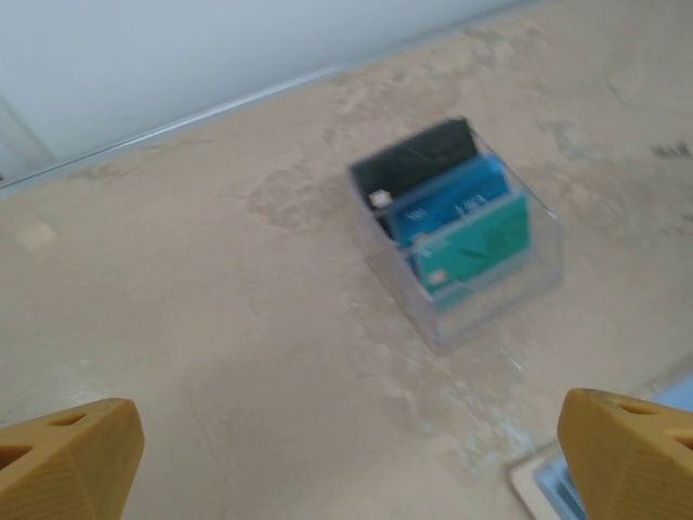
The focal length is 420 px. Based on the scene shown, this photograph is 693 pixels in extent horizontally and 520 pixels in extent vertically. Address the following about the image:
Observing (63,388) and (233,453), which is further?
(63,388)

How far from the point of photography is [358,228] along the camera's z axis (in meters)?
0.343

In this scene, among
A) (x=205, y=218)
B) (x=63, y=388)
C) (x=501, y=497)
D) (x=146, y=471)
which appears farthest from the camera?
(x=205, y=218)

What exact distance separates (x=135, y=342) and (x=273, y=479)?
0.143 m

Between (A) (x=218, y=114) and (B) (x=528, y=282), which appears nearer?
(B) (x=528, y=282)

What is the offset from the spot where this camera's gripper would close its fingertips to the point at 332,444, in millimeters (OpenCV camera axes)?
(-6, 76, 155)

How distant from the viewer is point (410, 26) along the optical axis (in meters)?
0.579

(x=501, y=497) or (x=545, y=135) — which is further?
(x=545, y=135)

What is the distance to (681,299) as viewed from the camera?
0.274 metres

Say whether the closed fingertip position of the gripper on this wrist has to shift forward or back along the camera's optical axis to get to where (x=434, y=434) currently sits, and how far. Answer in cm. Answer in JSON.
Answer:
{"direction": "forward", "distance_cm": 15.1}

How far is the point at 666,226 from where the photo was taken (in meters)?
0.308

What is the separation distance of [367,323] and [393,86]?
0.281 metres

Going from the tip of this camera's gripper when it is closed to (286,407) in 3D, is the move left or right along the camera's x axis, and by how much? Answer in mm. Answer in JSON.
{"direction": "left", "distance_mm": 36}

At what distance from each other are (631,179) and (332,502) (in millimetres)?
328

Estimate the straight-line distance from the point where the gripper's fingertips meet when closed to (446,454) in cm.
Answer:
17.4

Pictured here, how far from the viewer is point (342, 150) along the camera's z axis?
40.0cm

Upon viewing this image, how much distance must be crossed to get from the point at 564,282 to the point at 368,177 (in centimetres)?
15.5

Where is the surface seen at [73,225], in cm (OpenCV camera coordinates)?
(-24.9, -2.9, 38.6)

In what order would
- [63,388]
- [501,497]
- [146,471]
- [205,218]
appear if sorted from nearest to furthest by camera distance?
[501,497] < [146,471] < [63,388] < [205,218]

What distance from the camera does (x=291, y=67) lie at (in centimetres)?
55.6

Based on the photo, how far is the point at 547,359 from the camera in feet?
0.862

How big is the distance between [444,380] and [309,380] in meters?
0.086

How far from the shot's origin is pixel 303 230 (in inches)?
13.71

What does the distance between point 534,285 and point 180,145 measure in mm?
360

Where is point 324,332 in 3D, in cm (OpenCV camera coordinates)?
(-1.2, 5.2, 29.2)

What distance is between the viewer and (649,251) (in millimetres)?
298

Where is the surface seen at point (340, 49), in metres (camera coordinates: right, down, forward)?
(-0.002, -0.279, 0.563)
